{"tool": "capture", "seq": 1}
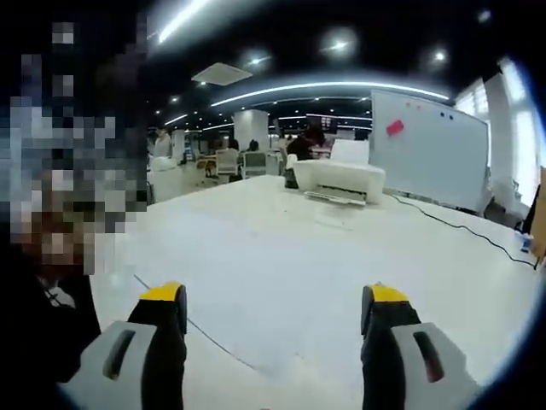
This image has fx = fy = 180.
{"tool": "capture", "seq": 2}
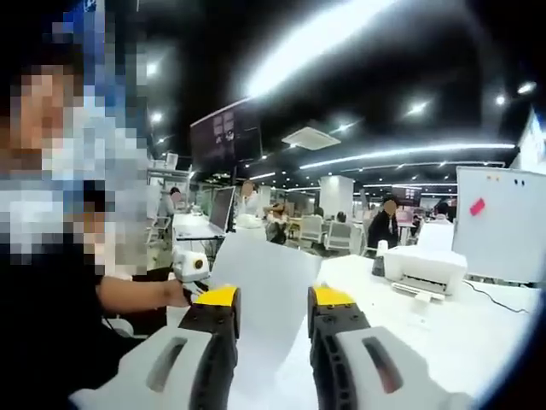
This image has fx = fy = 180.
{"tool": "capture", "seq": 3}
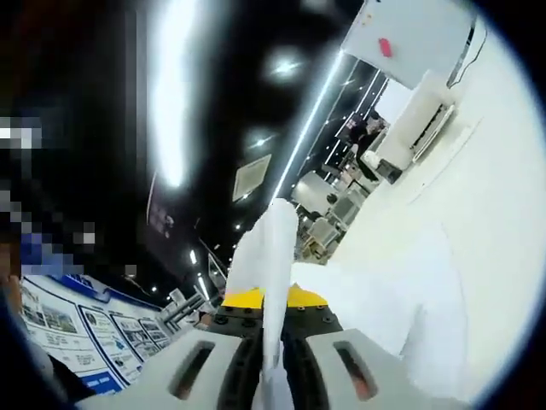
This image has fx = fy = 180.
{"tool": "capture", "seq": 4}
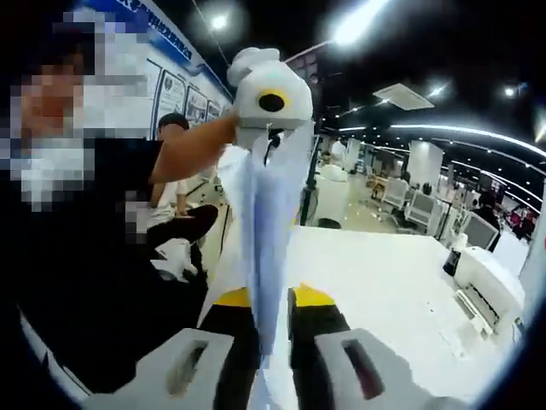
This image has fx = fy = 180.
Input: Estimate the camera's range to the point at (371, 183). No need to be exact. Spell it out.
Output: Three hundred ninety-two centimetres.
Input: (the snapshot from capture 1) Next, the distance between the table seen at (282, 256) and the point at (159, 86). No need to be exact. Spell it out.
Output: Four hundred forty-five centimetres.
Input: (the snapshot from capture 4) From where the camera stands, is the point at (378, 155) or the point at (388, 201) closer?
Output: The point at (388, 201).
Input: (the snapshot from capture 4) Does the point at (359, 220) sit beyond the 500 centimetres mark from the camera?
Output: Nope.
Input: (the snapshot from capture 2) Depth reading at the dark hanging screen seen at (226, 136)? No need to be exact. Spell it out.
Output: Ninety centimetres.
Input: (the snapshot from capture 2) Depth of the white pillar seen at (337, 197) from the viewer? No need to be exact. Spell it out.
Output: Five hundred fifty centimetres.
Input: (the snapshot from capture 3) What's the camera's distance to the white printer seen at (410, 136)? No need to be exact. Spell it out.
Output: Forty-eight centimetres.
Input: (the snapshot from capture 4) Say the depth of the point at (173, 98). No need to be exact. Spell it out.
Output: One hundred seventy-nine centimetres.
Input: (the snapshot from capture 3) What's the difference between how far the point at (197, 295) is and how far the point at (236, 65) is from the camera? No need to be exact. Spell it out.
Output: Two hundred twelve centimetres.
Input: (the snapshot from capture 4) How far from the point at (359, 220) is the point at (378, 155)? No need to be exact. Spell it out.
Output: Two hundred seventy-eight centimetres.
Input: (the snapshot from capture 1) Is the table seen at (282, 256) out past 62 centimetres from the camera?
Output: Nope.
